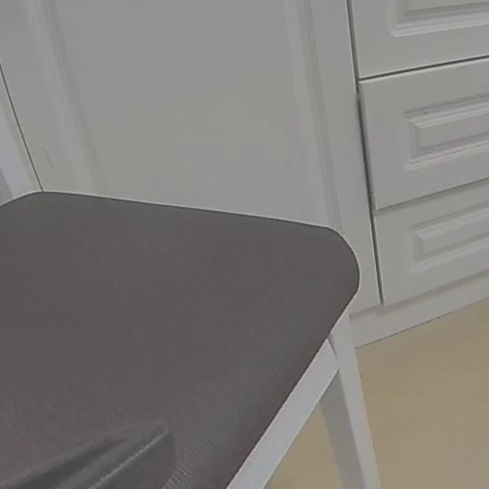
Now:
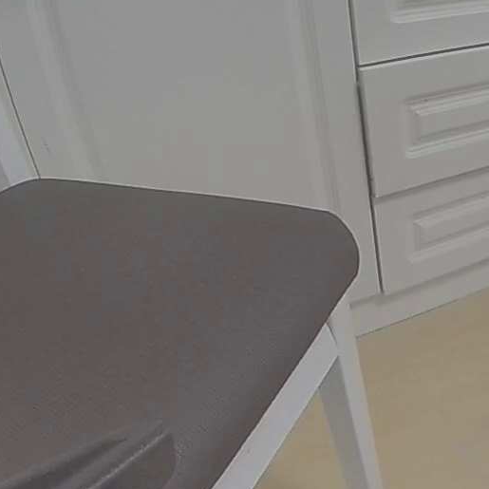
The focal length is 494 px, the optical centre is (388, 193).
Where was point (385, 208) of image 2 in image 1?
[384, 220]
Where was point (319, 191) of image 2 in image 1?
[319, 204]
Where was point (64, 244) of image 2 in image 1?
[67, 258]
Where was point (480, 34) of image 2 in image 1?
[479, 47]
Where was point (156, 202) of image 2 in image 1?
[158, 217]
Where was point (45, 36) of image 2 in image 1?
[47, 50]
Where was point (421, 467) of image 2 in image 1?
[421, 478]
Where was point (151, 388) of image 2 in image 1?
[156, 403]
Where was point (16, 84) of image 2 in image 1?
[19, 97]
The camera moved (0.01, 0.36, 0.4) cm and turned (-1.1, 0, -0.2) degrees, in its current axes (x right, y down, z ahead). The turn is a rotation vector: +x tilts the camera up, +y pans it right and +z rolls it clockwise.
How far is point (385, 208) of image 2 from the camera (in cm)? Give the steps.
In image 1: (384, 220)
Lens distortion: small
Without the rotation = (384, 220) rotated by (1.1, 0, 0.2) degrees = (384, 210)
Disparity in y = 210 - 208 = 2 px, too small to triangulate
Depth by eye ≈ 70.7 cm
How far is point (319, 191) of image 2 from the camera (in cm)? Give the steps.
In image 1: (319, 204)
Lens distortion: small
Without the rotation = (319, 204) rotated by (1.1, 0, 0.2) degrees = (319, 194)
Disparity in y = 194 - 191 = 3 px, too small to triangulate
Depth by eye ≈ 65.4 cm
